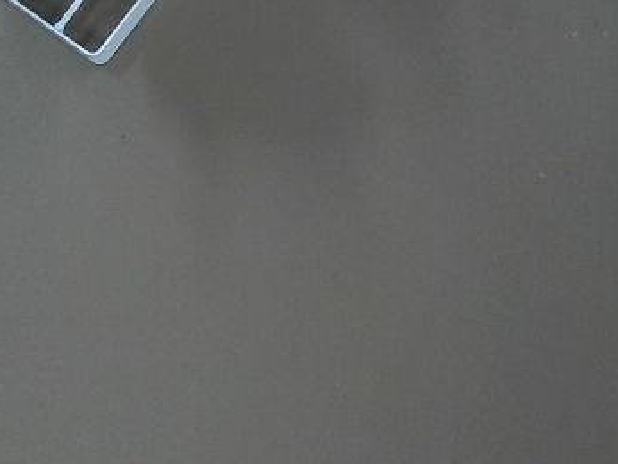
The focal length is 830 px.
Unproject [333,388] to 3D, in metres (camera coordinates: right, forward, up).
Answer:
(0.011, 0.395, -0.074)

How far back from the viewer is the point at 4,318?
40.2cm

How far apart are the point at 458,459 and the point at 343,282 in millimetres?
97

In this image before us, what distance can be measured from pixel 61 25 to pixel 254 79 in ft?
0.329

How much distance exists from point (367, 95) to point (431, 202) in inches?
2.45

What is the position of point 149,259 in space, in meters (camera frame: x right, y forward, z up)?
(-0.078, 0.404, -0.013)

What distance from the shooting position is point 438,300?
400 mm

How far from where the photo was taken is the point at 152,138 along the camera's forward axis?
0.412 meters

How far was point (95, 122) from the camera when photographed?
16.27 inches

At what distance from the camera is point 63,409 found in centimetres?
39.6

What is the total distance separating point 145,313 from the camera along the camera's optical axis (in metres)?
0.401

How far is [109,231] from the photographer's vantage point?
0.406 m

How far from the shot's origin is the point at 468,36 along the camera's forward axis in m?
0.416

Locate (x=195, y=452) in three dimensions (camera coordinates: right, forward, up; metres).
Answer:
(-0.053, 0.393, -0.103)

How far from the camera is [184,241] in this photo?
0.405 meters

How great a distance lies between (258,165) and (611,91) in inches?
7.02

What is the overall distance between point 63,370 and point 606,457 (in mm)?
258

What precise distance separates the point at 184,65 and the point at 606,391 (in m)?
0.258
